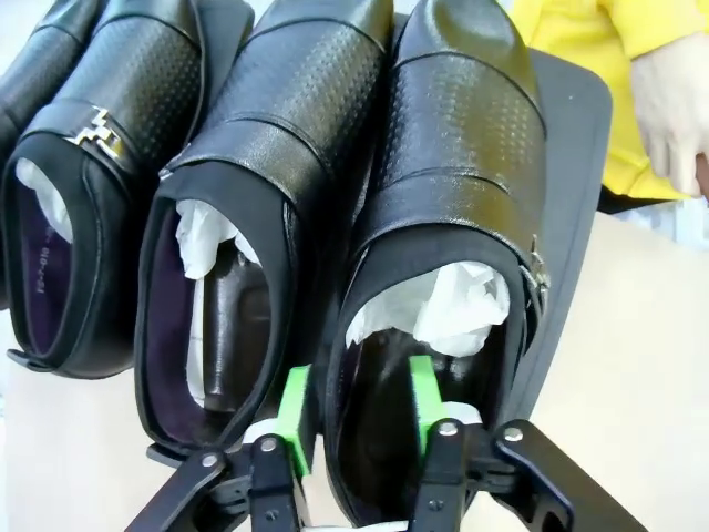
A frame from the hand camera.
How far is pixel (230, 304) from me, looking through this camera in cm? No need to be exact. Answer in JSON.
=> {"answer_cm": 17}
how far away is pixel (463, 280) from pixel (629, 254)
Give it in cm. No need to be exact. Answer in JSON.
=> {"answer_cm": 26}
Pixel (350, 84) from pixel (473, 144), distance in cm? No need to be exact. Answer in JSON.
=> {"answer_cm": 6}
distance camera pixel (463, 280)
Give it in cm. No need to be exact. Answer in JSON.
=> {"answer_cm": 12}
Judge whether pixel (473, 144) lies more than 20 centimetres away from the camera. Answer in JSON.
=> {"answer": false}
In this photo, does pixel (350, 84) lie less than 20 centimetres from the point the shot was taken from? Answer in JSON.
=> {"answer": true}
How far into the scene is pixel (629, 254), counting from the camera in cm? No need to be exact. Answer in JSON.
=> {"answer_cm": 29}
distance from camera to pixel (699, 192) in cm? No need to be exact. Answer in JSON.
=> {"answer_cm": 22}
